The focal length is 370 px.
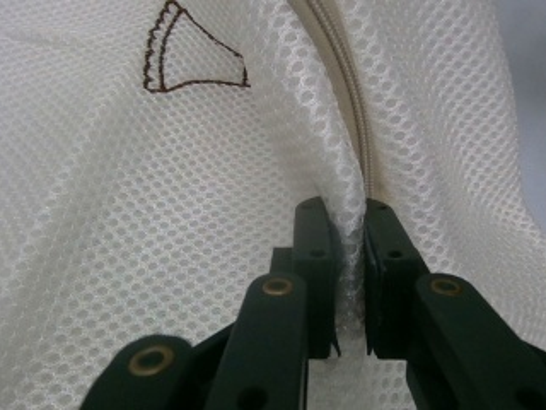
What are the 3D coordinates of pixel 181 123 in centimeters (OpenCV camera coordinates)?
(-4.1, -3.7, 17.1)

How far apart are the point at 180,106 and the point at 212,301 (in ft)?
0.31

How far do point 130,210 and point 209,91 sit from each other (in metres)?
0.07

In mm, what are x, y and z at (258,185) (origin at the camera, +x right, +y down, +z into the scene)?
(-6, -8, 160)

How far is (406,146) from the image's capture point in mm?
105

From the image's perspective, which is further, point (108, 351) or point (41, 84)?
point (41, 84)

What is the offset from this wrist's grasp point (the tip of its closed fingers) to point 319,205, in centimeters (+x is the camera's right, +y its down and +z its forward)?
(-0.7, -0.7, -1.0)

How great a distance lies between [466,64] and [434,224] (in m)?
0.06

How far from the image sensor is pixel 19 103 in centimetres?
17.3

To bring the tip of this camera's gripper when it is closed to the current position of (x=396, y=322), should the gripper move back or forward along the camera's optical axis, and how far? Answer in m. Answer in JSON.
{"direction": "back", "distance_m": 0.038}

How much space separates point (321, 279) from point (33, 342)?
79mm

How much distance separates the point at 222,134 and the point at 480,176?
0.363ft

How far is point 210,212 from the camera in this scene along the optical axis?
0.15 meters

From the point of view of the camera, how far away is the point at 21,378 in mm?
97

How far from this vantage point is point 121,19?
0.20 meters

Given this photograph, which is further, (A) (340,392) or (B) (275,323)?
(A) (340,392)

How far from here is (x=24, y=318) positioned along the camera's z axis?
103 mm

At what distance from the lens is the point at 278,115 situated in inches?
4.17

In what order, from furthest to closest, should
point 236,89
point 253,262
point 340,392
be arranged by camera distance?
1. point 236,89
2. point 253,262
3. point 340,392

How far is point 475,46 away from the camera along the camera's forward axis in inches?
4.74

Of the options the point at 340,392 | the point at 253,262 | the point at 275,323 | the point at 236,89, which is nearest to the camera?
the point at 275,323

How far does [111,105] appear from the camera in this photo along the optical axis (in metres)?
0.17

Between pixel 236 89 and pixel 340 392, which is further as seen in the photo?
pixel 236 89

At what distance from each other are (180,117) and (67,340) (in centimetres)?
10.4

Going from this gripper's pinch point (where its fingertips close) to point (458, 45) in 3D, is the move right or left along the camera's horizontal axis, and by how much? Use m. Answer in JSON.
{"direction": "right", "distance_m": 0.042}

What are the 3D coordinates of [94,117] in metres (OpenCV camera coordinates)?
(-0.077, -0.038, 0.168)

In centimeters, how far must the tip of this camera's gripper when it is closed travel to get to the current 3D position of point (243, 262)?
3.9
